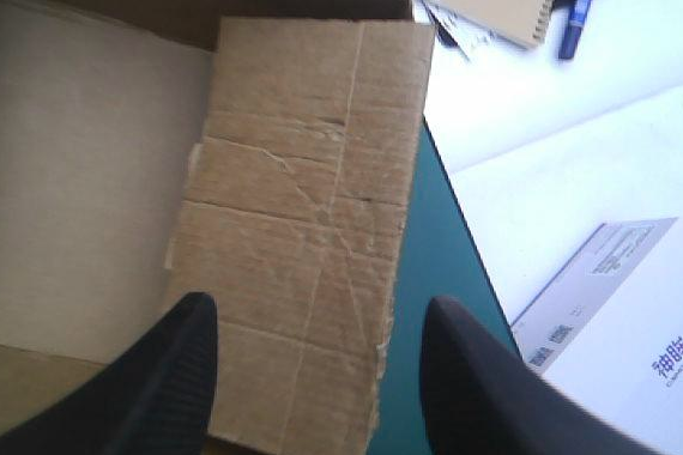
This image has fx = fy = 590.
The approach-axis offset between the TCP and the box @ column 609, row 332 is 20.1cm.
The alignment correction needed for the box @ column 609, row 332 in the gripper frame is 17.6cm right and 13.9cm down.
